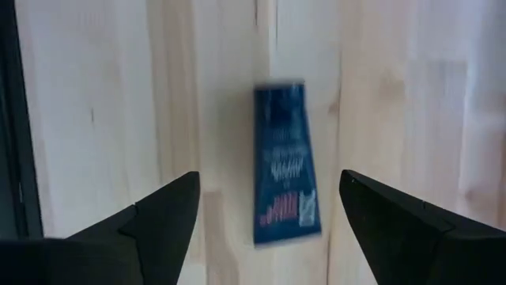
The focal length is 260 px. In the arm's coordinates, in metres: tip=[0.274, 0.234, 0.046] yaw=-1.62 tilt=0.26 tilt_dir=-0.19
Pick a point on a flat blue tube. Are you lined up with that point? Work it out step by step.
Flat blue tube: pixel (285, 161)
Spot straight below the gripper: (268, 169)
Error right in the picture ≈ 0.010 m
Error up in the picture ≈ 0.003 m
Picture right, in the arm's axes = (cos(yaw), sin(yaw)) = (cos(-1.62), sin(-1.62)) = (-0.049, -0.999)
Picture up, in the arm's axes = (-sin(yaw), cos(yaw)) = (0.999, -0.049)
Move = error right * picture right + error up * picture up = 0.010 * (-0.049, -0.999) + 0.003 * (0.999, -0.049) = (0.003, -0.010) m
Target = tip + move = (0.274, 0.234) + (0.003, -0.010) = (0.277, 0.224) m
Length of the move = sqrt(0.003^2 + (-0.010)^2) = 0.010 m
Lined up (within 0.02 m)? 0.010 < 0.02, so yes
